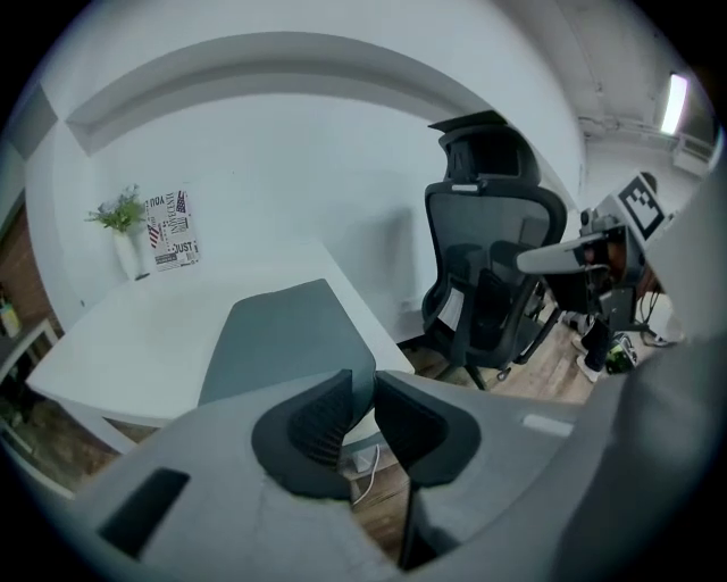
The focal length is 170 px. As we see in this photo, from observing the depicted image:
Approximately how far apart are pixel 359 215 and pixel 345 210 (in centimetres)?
6.0

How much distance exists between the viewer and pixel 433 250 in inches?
34.36

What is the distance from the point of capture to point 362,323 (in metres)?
0.23

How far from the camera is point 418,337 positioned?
1.09 metres

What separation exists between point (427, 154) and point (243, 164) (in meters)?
0.76

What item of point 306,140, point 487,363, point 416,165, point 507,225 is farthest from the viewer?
point 416,165

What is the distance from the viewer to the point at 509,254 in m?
0.40

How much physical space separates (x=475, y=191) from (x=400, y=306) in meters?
0.68

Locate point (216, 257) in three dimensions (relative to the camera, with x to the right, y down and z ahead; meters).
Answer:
(-0.541, -0.113, 0.511)

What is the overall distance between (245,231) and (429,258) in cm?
85.9

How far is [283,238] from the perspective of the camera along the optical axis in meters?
0.59

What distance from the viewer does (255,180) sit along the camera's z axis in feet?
1.54

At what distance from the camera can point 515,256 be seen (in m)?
0.38

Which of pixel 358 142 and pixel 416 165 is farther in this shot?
pixel 416 165

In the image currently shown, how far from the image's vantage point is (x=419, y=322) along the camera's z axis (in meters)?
1.06

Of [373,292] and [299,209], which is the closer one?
[299,209]

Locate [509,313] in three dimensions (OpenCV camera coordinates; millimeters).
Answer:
(463, 80, 446)

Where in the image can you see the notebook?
(283, 335)
